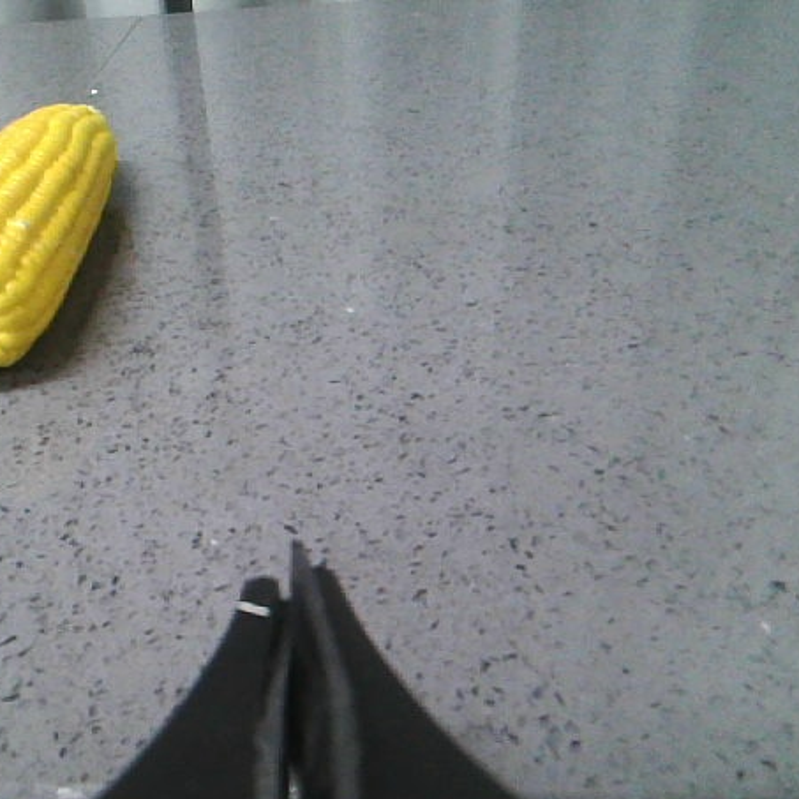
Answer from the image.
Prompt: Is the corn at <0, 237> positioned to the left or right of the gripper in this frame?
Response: Left.

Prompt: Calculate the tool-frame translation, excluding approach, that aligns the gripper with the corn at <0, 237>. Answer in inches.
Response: 3.2 inches to the left / 1.1 inches up.

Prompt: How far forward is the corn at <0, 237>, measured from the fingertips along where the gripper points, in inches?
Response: 5.8 inches.

